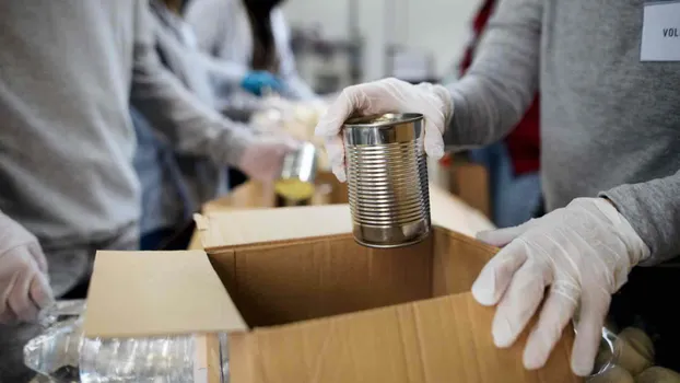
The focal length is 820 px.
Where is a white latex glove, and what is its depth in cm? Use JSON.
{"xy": [569, 273], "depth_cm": 70.9}
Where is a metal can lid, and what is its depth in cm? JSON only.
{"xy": [382, 119], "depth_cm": 75.2}
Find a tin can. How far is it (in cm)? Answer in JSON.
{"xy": [387, 180], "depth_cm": 74.0}
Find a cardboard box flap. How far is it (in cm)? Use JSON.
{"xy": [319, 221], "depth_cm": 88.1}
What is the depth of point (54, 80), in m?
1.03
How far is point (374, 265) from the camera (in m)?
0.84
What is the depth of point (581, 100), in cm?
95.1
